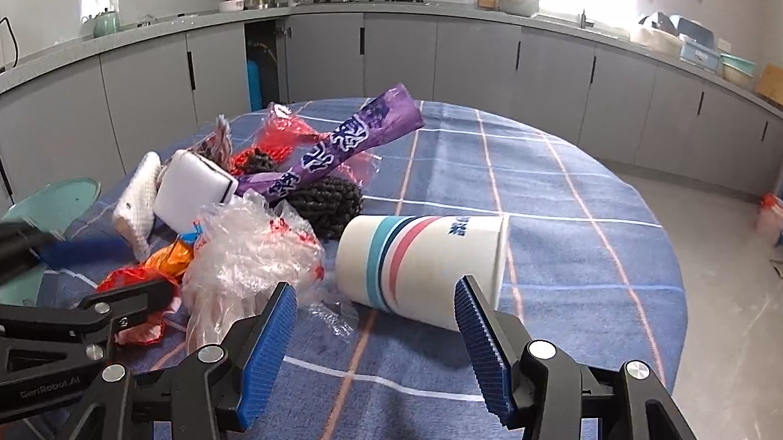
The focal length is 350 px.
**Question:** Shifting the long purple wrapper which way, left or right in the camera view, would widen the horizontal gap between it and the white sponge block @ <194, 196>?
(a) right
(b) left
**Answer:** a

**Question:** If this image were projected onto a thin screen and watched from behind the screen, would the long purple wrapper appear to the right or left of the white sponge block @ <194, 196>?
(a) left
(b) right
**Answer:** a

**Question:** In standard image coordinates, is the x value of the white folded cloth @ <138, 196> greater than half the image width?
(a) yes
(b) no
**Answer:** b

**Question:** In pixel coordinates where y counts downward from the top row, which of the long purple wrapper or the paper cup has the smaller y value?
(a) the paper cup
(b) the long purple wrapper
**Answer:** b

